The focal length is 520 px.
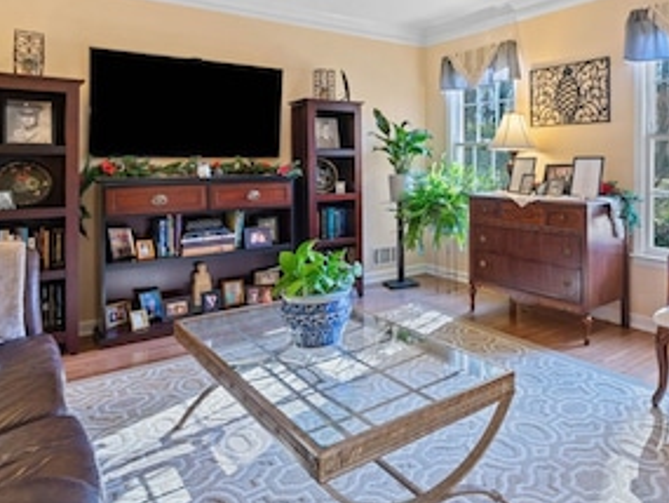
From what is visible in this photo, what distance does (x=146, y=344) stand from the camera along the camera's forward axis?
401 cm

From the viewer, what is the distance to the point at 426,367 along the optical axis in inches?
77.0

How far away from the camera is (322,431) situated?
62.0 inches

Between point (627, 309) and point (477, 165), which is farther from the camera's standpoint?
point (477, 165)

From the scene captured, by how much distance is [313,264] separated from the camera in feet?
7.24

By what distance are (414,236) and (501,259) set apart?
1.17m

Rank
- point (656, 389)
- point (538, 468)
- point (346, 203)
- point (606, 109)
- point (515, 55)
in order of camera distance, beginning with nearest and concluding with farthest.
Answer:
point (538, 468), point (656, 389), point (606, 109), point (515, 55), point (346, 203)

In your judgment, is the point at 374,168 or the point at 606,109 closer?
the point at 606,109

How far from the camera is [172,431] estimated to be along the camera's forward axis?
2.67 metres

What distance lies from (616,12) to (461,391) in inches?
116

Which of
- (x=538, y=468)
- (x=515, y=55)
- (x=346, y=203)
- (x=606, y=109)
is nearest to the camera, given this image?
(x=538, y=468)

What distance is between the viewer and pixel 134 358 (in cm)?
374

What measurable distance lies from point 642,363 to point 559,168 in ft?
4.99

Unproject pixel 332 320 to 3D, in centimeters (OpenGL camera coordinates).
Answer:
(3, -25, -222)

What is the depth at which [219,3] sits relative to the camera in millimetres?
4248

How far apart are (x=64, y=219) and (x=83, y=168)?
1.36ft

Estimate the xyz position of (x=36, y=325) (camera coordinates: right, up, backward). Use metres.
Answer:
(-1.16, -0.26, -2.74)

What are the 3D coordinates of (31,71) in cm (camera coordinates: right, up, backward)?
(-184, 121, -392)

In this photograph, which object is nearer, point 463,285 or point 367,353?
point 367,353

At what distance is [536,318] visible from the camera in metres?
3.74

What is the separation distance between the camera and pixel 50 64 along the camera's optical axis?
399cm

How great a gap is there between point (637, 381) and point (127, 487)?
2.24 metres

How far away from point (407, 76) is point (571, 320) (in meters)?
2.85
